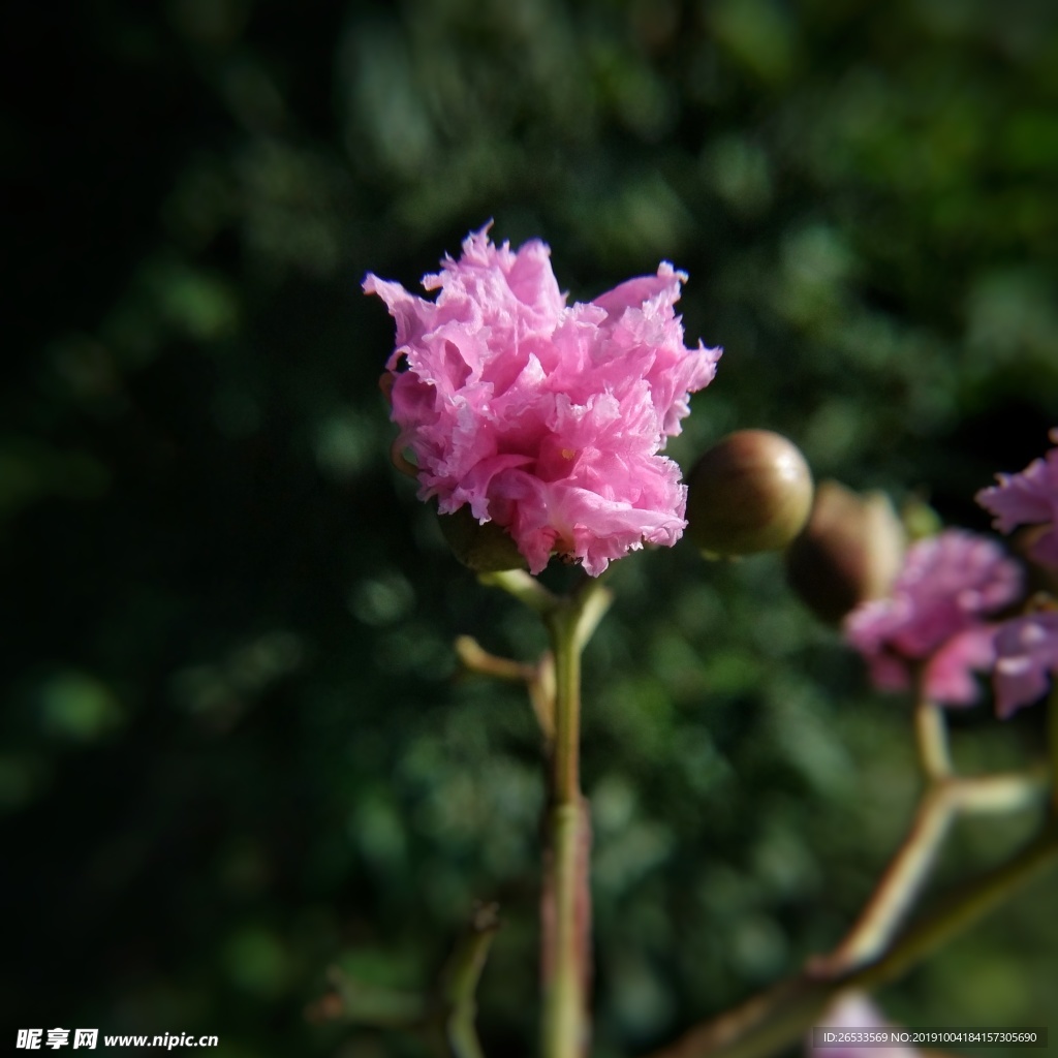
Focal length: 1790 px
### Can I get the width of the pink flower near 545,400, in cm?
I'd put it at 2.5 centimetres.

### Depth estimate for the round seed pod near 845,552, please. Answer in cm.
The depth is 14.0 centimetres.

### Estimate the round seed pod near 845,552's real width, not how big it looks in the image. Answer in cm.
That'd be about 0.8 centimetres.

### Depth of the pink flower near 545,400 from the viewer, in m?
I'd say 0.109 metres.

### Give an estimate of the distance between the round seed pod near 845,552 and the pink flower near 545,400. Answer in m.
Looks like 0.041 metres.

